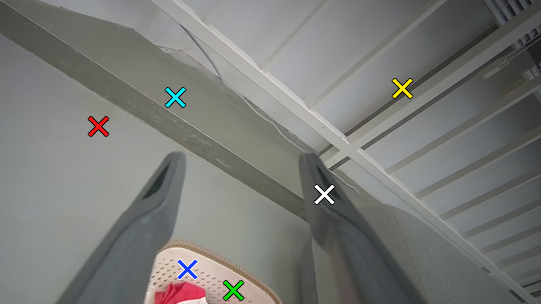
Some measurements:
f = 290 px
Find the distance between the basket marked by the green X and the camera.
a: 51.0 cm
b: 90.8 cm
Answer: a: 51.0 cm
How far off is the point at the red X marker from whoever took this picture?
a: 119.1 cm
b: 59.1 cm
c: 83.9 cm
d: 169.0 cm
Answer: b: 59.1 cm
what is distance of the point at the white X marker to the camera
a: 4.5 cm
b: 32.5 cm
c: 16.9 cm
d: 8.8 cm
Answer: d: 8.8 cm
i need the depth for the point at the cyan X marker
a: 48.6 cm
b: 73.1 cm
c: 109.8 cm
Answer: b: 73.1 cm
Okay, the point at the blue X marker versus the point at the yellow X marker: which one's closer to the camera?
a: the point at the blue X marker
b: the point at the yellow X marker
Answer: a: the point at the blue X marker
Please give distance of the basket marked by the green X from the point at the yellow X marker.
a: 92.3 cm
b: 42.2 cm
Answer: a: 92.3 cm
